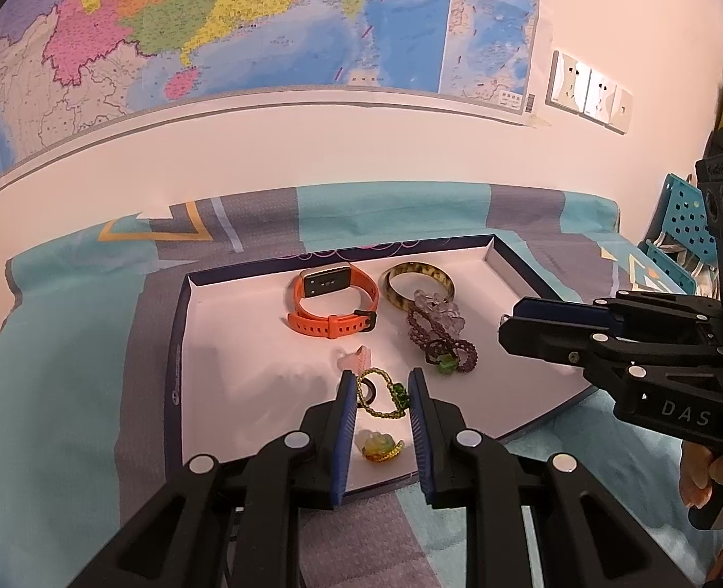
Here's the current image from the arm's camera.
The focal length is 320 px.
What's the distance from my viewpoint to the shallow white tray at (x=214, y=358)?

about 20.6cm

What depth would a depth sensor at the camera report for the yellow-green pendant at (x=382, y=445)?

about 15.8cm

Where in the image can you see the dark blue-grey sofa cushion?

This photo doesn't show any dark blue-grey sofa cushion.

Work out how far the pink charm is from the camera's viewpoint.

about 21.1cm

